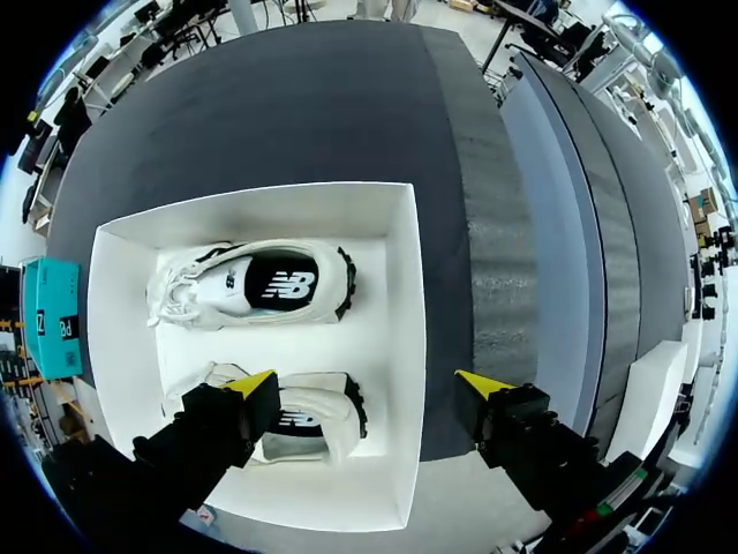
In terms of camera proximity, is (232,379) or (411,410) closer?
(411,410)

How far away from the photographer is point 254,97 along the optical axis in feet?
1.07

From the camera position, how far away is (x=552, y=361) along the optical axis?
477 mm

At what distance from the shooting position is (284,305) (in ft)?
0.81

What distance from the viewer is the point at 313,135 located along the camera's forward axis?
1.048ft

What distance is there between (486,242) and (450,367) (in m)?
0.18

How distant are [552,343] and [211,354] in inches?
28.99

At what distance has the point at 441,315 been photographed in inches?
11.90

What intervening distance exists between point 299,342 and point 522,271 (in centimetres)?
33.2

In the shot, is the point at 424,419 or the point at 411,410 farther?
the point at 424,419

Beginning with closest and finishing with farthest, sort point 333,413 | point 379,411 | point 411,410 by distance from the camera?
point 411,410, point 333,413, point 379,411

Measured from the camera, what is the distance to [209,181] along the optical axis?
0.31m

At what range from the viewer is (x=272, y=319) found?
8.45 inches

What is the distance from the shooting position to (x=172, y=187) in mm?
303

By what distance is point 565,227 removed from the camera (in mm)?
447

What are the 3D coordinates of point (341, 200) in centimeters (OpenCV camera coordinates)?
(-2.1, -6.8, 19.1)

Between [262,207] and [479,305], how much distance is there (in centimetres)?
28.7

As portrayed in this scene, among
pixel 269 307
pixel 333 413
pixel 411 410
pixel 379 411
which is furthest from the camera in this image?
pixel 379 411

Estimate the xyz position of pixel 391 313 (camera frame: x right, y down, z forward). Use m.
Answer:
(0.029, 0.036, 0.285)

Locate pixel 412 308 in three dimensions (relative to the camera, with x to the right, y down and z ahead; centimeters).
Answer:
(3.1, 1.8, 16.7)

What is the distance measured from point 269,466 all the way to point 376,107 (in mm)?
520

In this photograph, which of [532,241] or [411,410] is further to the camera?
[532,241]

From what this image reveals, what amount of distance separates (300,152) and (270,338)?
0.27 meters
